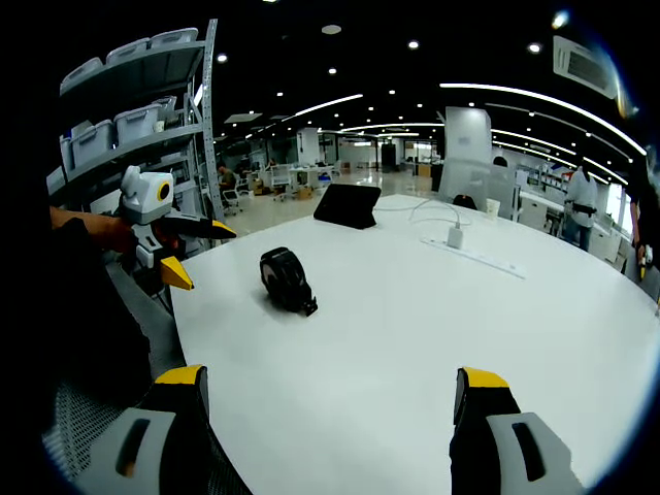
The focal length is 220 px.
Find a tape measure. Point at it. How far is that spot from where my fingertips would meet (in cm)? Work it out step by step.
Where the fingertips would meet: pixel (338, 361), depth ≈ 12.5 cm
Tape measure: pixel (283, 273), depth ≈ 31.2 cm
Forward = object depth - fingertip depth = 31.2 - 12.5 = 18.7 cm
Right of the fingertips ≈ -7.5 cm
Down from the fingertips ≈ -4.5 cm
Straight-line distance = √(forward² + right² + down²) = √(18.7² + (-7.5)² + (-4.5)²) = 20.6 cm
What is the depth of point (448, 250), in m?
0.496
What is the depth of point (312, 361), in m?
0.244
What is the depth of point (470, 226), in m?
0.659
